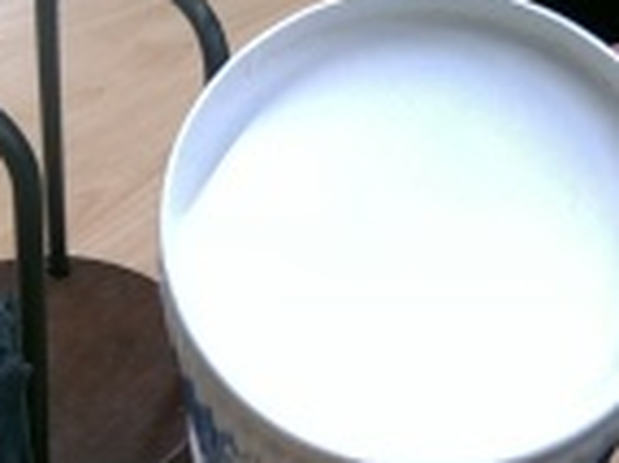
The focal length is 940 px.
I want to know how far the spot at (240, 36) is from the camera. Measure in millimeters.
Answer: ~511 mm.
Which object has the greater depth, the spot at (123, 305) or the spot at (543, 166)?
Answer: The spot at (123, 305).
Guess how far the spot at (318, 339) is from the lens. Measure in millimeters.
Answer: ~102 mm.
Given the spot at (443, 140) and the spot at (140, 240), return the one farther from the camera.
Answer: The spot at (140, 240).
